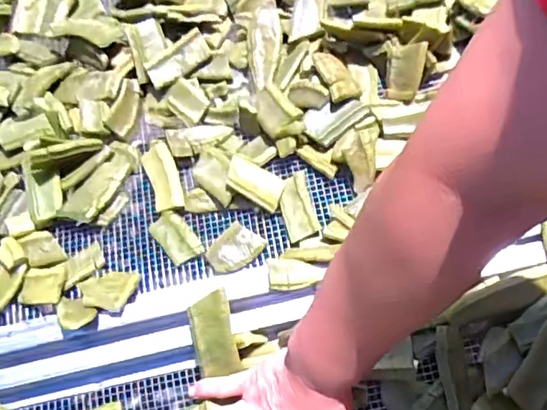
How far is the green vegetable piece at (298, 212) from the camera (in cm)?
49.2
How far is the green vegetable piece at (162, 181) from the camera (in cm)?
51.0
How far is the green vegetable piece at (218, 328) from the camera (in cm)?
43.8
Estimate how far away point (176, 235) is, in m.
0.49
